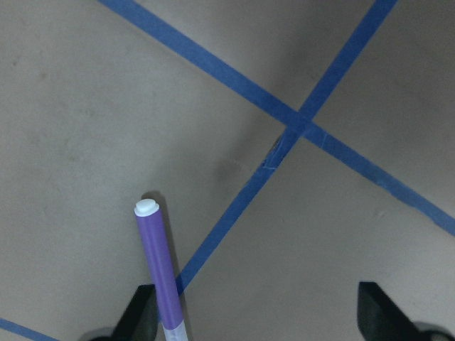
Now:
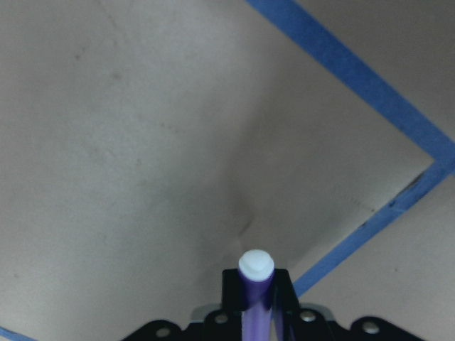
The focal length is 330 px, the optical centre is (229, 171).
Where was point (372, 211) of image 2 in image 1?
[251, 170]
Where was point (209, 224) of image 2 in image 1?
[128, 191]
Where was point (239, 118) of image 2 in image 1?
[137, 102]
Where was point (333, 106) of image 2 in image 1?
[202, 88]
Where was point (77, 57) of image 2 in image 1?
[14, 63]
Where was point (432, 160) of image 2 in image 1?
[284, 126]
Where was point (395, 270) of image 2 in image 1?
[282, 220]
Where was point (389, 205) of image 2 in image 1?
[262, 165]
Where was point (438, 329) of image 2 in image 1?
[332, 274]
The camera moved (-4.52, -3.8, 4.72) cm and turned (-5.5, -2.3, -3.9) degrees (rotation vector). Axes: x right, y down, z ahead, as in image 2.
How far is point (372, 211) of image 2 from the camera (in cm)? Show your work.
Same point in image 1: (251, 170)
Lens distortion: small
Corrected for the turn = (251, 170) rotated by (5.5, 2.3, 3.9) degrees = (266, 140)
Disparity in x = 266 - 372 = -106 px
Pixels from centre = 266 - 229 = 37 px
Depth = (focal length * move right - pixels from centre * move ahead) / disparity = (330 * (-4.52) - 37 * 4.72) / (-106) = (-1491.6 - 174.64) / (-106) = -1666.24 / (-106) = 15.7 cm
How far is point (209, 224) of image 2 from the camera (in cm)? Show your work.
Same point in image 1: (128, 191)
Lens distortion: small
Corrected for the turn = (128, 191) rotated by (5.5, 2.3, 3.9) degrees = (142, 153)
Disparity in y = 153 - 224 = -71 px
Pixels from centre = 153 - 171 = -18 px
Depth = (focal length * move down - pixels from centre * move ahead) / disparity = (330 * (-3.8) - (-18) * 4.72) / (-71) = (-1254 - (-84.96)) / (-71) = -1169.04 / (-71) = 16.5 cm
